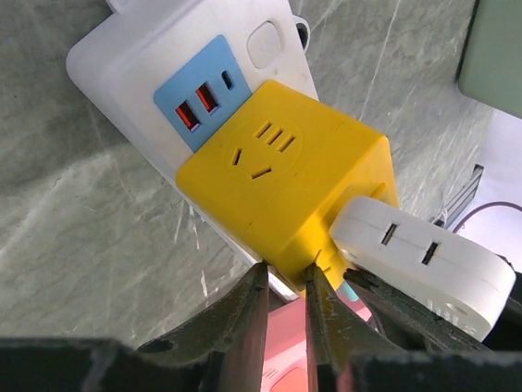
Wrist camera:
Input: Relative position in the image: is the yellow outlet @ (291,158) right or left of the white plug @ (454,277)?
Output: left
Input: If the robot picked up the yellow outlet and carried it over to the white plug, would it move up or down in the image?
Output: down
